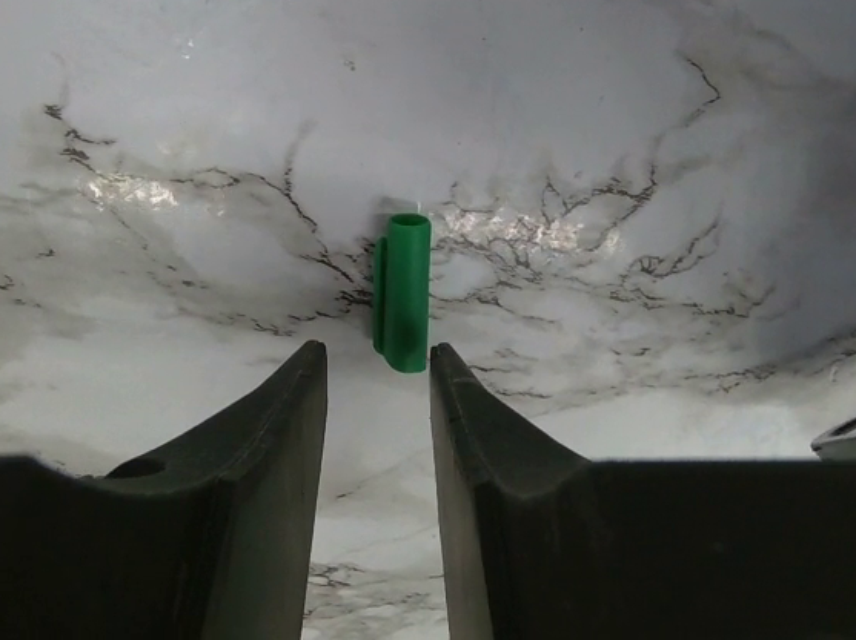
Question: How long is the green-ended marker please?
Answer: It comes to about 42 mm.

Question: Teleop here, how wide is the green-ended marker so I can set the jaws?
Answer: 14 mm

